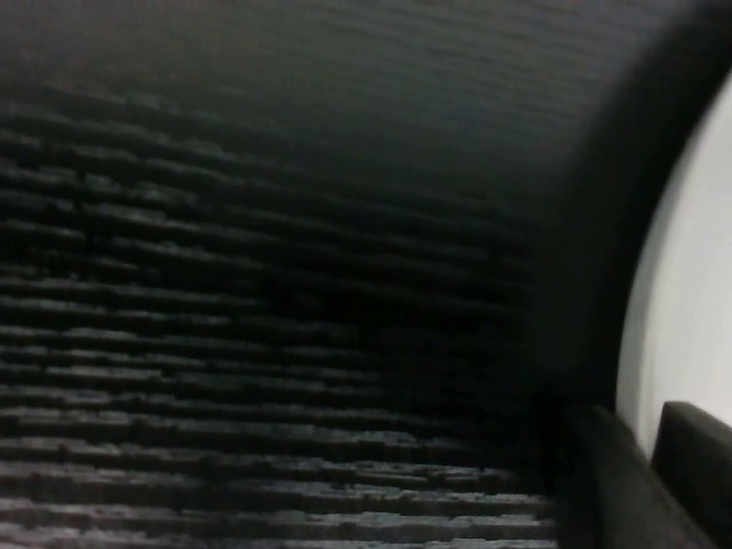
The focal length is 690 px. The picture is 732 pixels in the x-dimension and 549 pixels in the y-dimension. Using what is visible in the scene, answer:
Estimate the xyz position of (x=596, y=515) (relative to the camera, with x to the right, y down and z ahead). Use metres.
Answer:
(0.027, 0.027, 0.081)

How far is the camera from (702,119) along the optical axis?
0.114m

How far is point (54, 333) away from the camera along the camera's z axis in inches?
4.04

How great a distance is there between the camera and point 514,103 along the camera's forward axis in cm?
11.3

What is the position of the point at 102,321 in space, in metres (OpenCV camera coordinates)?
(-0.039, 0.006, 0.103)

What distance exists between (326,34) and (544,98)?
0.037m

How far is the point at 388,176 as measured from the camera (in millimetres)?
109

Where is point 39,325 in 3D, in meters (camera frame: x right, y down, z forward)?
(-0.047, 0.006, 0.102)

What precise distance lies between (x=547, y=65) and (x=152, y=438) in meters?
0.085

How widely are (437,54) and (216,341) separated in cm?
5.7

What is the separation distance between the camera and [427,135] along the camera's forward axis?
111 millimetres

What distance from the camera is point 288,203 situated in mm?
107

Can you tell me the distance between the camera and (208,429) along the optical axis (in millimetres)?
107

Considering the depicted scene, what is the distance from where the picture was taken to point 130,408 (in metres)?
0.105

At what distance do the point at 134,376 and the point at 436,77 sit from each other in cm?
6.6

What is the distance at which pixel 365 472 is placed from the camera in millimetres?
111

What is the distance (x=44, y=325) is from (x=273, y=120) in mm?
46

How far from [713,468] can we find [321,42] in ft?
0.270
